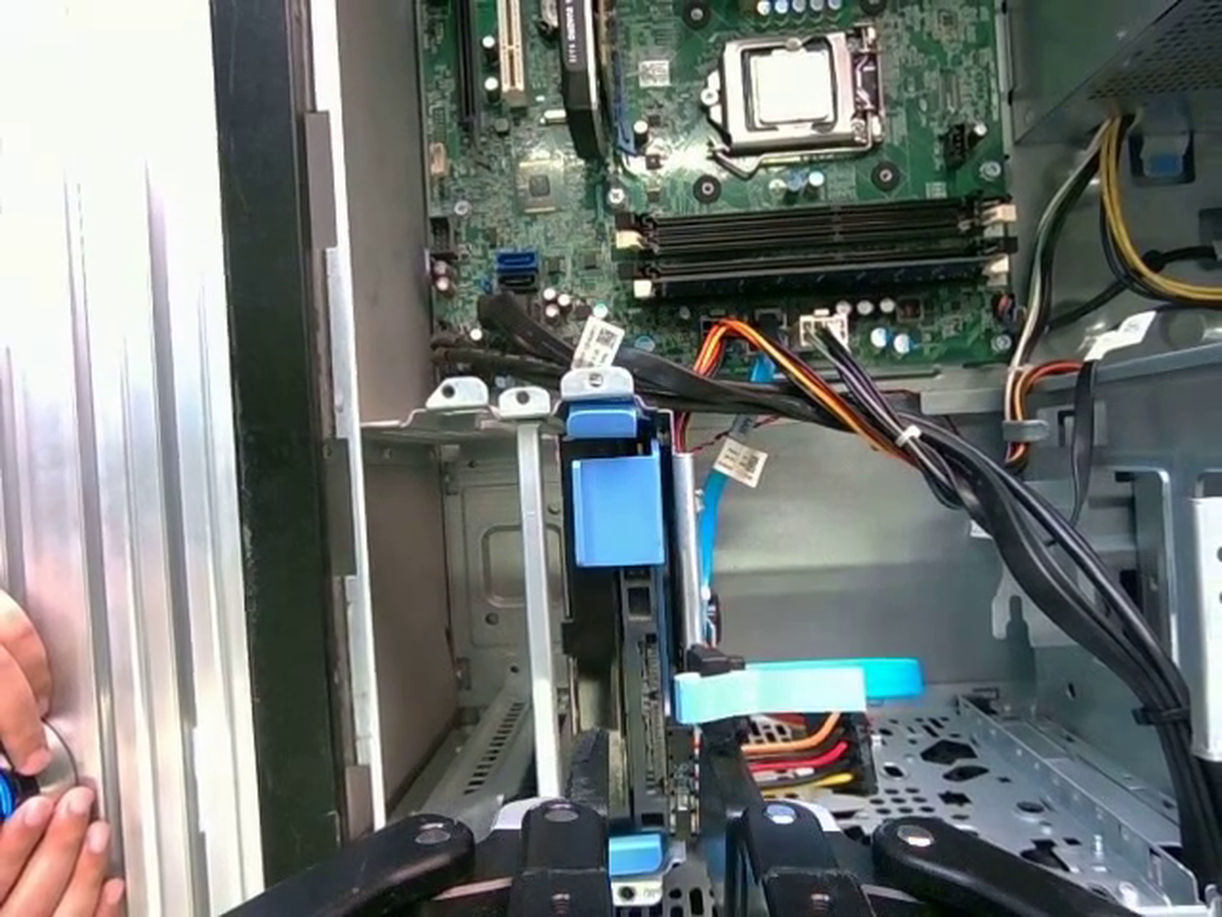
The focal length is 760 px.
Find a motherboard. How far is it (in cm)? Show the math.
Location: (652, 167)
Opposite edges: (430, 185), (1007, 185)
Apparent size = 1007 − 430 = 577 px
Actual size ≈ 24.5 cm
Depth = focal length × actual size / apparent size = 760 × 24.5 / 577 = 32.3 cm
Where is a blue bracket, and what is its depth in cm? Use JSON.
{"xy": [842, 686], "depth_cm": 14.7}
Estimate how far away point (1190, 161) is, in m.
0.32
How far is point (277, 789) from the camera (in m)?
0.17
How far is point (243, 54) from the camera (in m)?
0.17
